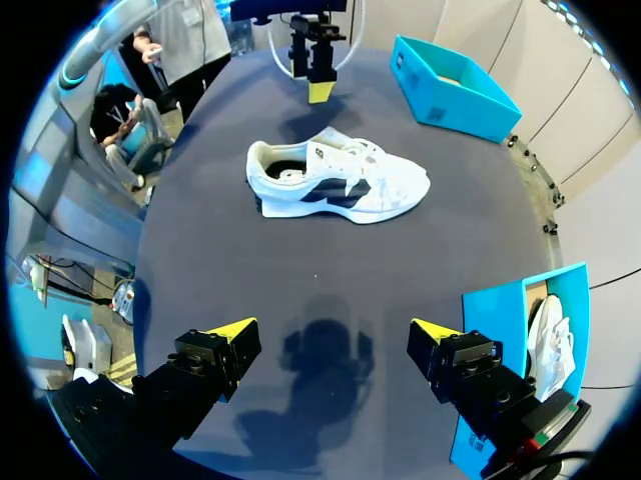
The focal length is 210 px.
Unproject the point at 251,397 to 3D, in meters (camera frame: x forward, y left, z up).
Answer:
(0.251, 0.130, -0.239)

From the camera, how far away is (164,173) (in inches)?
14.61

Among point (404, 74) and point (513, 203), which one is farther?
point (404, 74)

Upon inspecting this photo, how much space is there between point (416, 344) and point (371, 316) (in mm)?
193

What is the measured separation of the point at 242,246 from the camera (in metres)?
0.324

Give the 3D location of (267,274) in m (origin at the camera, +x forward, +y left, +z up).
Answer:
(0.313, 0.102, -0.044)

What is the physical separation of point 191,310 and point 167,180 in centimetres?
31.3

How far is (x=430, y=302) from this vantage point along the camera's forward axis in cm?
30.5

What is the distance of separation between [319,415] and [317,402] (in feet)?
0.084

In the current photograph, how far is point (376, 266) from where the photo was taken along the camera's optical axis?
321mm

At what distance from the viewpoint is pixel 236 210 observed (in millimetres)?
344

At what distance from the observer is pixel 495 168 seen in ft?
1.321

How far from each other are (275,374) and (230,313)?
118 mm

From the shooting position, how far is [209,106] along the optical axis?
447mm

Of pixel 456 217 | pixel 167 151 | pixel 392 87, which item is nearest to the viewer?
pixel 456 217

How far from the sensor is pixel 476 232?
1.132 feet

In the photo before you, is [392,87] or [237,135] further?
[392,87]

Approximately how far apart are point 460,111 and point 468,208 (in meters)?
0.254

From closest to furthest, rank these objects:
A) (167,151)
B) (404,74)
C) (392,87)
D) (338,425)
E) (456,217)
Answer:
(338,425)
(456,217)
(167,151)
(404,74)
(392,87)

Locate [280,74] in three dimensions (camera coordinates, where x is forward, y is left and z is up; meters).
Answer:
(0.494, 0.171, 0.551)

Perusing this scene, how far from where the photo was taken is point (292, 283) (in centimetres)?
31.0

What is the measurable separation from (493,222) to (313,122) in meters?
0.449

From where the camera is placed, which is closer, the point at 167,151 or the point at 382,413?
the point at 382,413
